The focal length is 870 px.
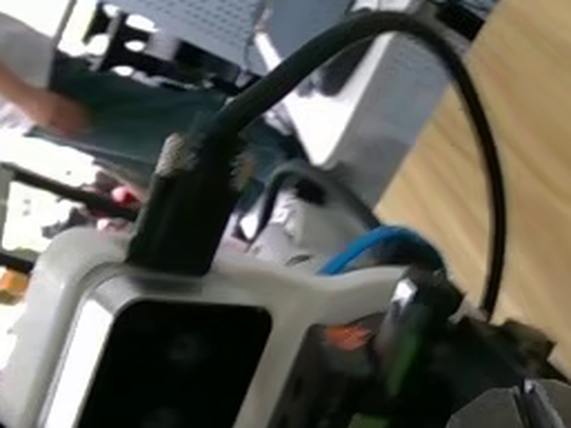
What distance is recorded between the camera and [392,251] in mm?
250

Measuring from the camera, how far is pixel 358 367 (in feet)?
0.631

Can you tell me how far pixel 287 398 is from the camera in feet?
0.669

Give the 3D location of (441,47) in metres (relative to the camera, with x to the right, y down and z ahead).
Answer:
(0.041, -0.044, 0.232)

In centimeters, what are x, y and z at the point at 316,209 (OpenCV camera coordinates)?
(1.1, -0.1, 30.3)

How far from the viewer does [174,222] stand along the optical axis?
0.620 feet

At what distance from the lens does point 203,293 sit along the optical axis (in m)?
0.190

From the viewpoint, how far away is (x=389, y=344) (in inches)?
7.52

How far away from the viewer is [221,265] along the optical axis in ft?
0.663

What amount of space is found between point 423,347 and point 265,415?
0.143 ft

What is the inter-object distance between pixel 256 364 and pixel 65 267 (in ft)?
0.151

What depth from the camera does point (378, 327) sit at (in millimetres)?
205

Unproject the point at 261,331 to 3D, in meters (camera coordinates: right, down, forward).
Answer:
(-0.005, 0.027, 0.198)

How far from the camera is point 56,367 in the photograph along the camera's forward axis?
0.189 metres
